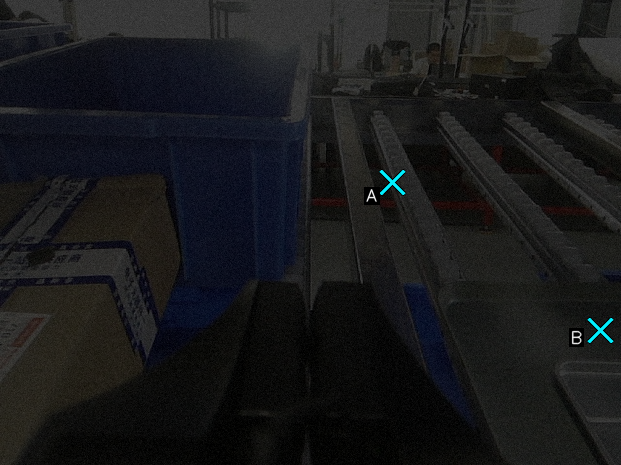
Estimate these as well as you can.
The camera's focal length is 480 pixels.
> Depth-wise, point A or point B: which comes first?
Point B is closest.
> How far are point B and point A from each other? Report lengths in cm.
About 40.7 cm, straight-line.
